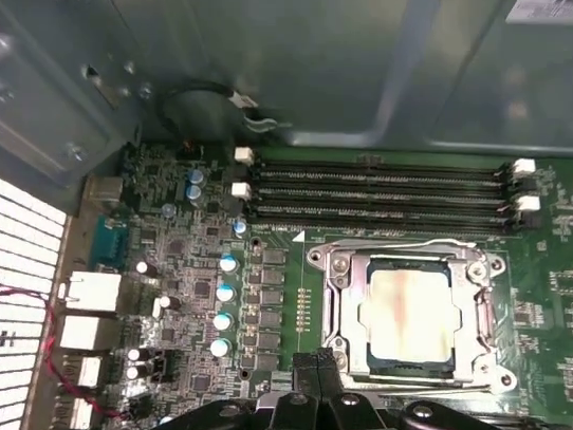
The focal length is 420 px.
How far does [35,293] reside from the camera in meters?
0.175

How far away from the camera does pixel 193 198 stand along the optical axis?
225 mm

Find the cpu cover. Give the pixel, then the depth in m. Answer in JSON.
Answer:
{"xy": [340, 303], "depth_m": 0.210}

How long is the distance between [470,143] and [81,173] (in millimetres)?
198

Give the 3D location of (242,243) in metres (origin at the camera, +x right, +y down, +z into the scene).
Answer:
(-0.023, 0.015, 0.225)

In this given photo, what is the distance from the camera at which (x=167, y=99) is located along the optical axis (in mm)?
195

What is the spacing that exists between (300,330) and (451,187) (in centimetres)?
11.1

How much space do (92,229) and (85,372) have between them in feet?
0.225

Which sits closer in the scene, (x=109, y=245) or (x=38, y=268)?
(x=38, y=268)

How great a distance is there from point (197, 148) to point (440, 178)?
138 mm

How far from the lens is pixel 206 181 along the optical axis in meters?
0.235

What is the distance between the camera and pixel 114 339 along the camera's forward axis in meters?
0.207

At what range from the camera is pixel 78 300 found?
19.0cm

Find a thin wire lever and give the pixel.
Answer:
(409, 245)

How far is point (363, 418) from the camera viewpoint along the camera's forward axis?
0.331 ft

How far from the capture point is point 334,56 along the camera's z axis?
0.168 metres

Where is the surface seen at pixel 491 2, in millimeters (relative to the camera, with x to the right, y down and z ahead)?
(67, -69, 133)

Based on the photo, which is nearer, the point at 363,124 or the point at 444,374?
the point at 444,374

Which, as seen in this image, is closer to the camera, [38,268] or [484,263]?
[38,268]
